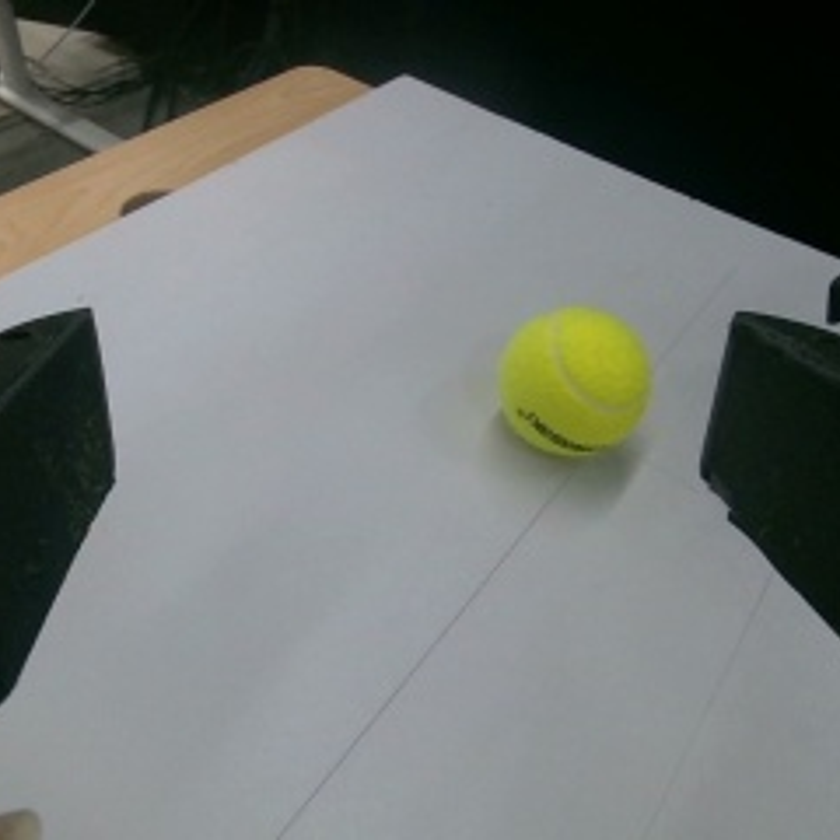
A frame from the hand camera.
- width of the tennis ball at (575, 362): 61 mm
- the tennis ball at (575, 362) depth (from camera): 314 mm
